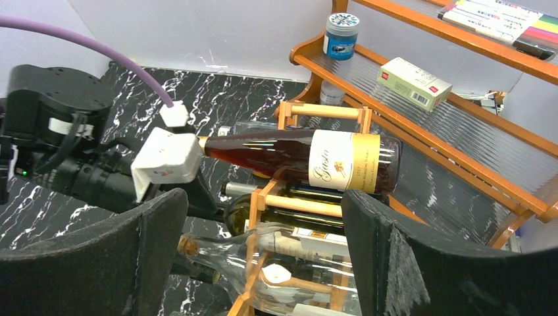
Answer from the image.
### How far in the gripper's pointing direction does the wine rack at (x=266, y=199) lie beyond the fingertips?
around 10.1 centimeters

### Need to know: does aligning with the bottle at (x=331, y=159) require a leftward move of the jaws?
no

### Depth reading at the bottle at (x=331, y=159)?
around 34.1 centimeters

